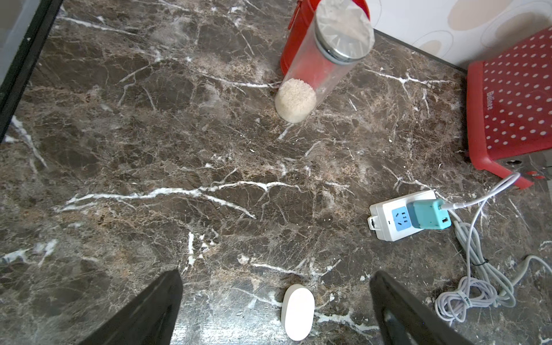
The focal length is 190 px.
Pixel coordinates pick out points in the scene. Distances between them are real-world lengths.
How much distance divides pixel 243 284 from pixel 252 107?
25.1 centimetres

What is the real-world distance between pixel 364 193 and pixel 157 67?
15.30 inches

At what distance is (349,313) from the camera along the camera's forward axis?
302 mm

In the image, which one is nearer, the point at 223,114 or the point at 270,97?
the point at 223,114

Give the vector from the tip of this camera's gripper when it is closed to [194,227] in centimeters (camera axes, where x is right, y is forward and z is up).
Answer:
(-10.8, 16.7, -1.9)

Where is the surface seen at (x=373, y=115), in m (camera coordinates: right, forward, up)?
(0.202, 0.393, 0.108)

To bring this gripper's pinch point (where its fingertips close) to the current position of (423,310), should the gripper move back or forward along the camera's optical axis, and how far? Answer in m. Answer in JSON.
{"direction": "back", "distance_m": 0.027}

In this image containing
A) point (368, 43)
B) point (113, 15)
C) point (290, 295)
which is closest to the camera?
point (368, 43)

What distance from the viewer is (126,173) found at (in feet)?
0.822

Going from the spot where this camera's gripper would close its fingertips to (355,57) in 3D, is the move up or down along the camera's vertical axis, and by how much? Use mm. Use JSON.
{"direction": "up", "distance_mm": 159}

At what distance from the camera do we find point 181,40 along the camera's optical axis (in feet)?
1.003

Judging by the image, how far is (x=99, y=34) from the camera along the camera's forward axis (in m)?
0.273

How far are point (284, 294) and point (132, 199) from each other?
0.239m

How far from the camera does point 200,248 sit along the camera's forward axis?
259mm

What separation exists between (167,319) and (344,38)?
0.806 feet

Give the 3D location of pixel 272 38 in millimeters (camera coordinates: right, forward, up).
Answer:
(-2, 357, 231)

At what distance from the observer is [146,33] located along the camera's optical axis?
0.959ft

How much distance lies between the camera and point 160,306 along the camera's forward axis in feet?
0.263

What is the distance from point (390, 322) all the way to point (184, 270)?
242mm

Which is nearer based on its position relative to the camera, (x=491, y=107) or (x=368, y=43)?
(x=368, y=43)

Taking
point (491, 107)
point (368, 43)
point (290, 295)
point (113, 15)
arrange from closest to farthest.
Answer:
point (368, 43) → point (290, 295) → point (113, 15) → point (491, 107)

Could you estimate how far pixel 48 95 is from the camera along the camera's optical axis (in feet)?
0.795

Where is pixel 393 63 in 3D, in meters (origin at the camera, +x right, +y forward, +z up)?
(0.273, 0.440, 0.233)

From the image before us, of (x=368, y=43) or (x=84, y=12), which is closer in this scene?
(x=368, y=43)

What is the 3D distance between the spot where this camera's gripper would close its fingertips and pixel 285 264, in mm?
208

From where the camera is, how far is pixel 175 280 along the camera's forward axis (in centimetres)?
9.3

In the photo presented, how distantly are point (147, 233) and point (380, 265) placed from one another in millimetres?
364
